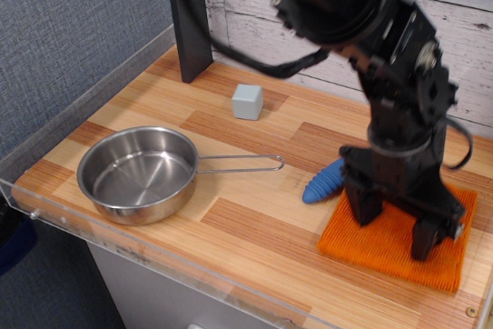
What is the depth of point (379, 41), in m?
0.266
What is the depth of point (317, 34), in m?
0.239
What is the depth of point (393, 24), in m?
0.270
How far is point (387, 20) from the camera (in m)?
0.262
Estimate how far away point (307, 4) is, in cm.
23.4
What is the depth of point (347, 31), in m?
0.231
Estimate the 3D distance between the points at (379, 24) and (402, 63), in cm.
2.9
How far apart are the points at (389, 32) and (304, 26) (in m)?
0.051
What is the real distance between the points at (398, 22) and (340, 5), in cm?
5.5
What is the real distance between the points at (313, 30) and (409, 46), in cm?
5.9
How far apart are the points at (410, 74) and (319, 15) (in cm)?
7.8
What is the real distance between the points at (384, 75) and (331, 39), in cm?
5.8
